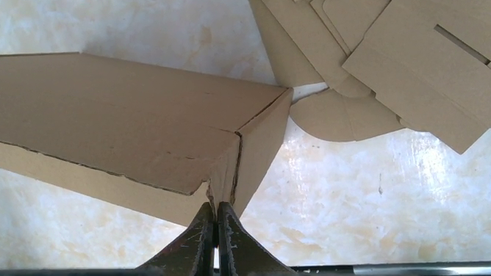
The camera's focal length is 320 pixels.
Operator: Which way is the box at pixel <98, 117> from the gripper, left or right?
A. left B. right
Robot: A
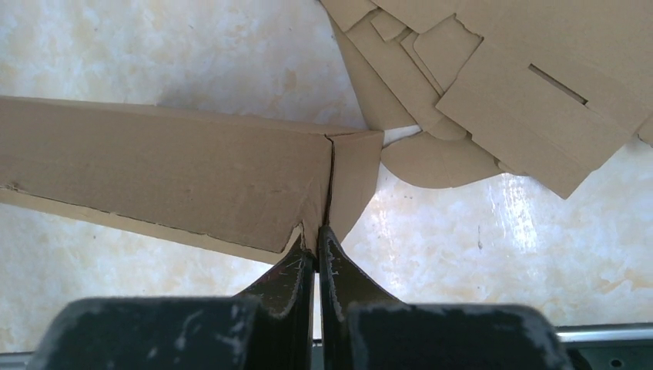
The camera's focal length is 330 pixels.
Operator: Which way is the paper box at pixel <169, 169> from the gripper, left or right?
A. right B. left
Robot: B
